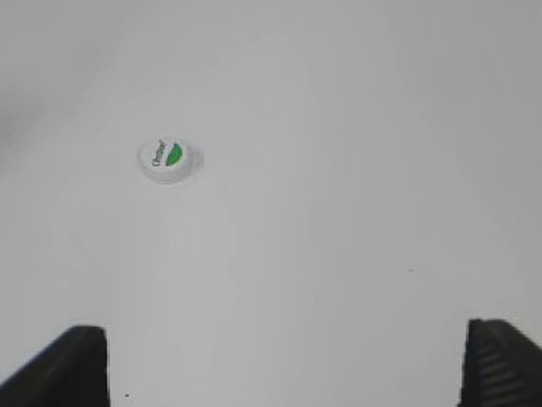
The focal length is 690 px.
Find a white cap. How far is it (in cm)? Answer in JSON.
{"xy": [164, 158], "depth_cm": 44.1}
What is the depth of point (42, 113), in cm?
47.5
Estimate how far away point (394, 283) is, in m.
0.403
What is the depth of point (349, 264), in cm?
41.1
